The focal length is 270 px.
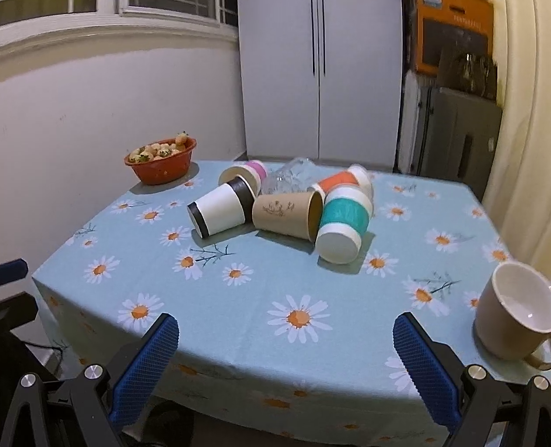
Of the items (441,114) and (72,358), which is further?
(441,114)

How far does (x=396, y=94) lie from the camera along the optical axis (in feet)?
4.485

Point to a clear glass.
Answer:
(289, 173)

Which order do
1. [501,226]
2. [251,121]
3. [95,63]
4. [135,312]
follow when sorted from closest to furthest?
[135,312]
[95,63]
[501,226]
[251,121]

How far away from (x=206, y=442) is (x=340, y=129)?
5.552ft

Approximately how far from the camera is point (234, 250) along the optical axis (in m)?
0.368

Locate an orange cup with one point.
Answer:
(342, 180)

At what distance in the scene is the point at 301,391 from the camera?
8.10 inches

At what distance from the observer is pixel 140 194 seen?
55.9cm

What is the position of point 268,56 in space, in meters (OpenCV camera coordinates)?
(-0.054, -1.058, 1.464)

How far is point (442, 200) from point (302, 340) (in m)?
0.418

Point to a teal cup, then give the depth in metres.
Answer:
[344, 228], 0.307 metres

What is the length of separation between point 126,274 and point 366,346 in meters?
0.321

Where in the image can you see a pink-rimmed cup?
[244,171]

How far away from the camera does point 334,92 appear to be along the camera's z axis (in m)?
1.484

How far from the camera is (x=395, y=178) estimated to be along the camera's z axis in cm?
55.8

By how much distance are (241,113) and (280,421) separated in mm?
1810

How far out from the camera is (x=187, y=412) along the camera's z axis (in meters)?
0.494

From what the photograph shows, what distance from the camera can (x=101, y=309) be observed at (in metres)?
0.278

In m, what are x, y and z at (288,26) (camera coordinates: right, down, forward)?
(0.069, -1.217, 1.321)

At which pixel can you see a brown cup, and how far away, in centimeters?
(287, 213), 35.2 centimeters

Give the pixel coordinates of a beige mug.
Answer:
(517, 318)

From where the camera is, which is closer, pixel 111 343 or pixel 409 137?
pixel 111 343
